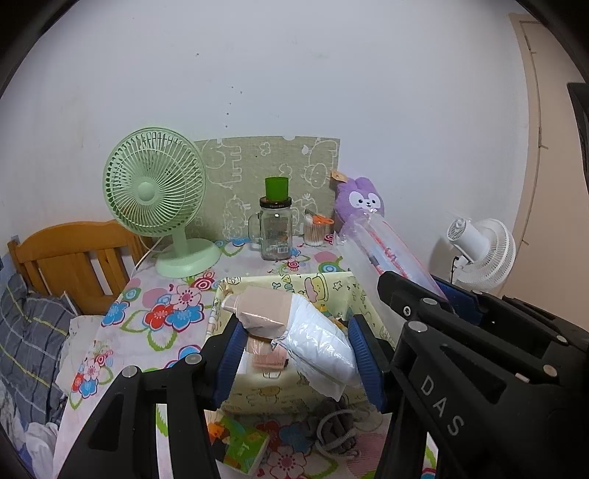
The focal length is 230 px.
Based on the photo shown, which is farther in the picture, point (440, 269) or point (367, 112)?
point (440, 269)

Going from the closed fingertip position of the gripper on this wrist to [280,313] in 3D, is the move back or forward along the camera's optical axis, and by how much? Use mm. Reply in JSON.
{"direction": "back", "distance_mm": 25}

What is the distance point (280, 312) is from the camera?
4.19 inches

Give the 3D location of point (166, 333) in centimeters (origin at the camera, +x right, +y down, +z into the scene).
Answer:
(-21.7, 12.5, 31.6)

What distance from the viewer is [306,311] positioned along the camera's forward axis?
4.41 inches

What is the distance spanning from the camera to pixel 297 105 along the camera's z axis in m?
0.49

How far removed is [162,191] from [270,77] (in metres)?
0.40

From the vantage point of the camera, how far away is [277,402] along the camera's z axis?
192 millimetres

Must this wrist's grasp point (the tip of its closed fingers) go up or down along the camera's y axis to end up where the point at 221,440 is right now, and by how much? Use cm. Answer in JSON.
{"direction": "down", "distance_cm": 15.1}

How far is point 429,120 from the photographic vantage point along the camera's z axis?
543mm

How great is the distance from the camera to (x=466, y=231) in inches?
22.55

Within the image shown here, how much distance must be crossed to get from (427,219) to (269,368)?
29.51 inches

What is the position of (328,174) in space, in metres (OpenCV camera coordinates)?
(0.086, -0.231, 0.595)

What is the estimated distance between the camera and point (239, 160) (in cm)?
53.8

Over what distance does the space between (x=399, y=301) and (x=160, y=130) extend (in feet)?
1.34

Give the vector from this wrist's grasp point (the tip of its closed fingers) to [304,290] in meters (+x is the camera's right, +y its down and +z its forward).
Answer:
(0.010, 0.011, 0.180)

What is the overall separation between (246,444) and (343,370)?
164mm

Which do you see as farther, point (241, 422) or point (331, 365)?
point (241, 422)

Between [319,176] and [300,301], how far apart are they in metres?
0.54

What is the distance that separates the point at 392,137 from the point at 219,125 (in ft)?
1.61

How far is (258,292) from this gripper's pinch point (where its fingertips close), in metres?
0.03

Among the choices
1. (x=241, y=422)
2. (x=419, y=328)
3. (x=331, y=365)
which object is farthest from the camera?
(x=241, y=422)

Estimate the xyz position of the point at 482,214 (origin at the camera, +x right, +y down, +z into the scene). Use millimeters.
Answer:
(844, -194, 764)

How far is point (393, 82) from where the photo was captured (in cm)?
47.4

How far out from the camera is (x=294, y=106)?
19.29 inches

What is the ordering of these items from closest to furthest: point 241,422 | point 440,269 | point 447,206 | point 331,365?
point 331,365, point 241,422, point 447,206, point 440,269

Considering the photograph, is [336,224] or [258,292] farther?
[336,224]
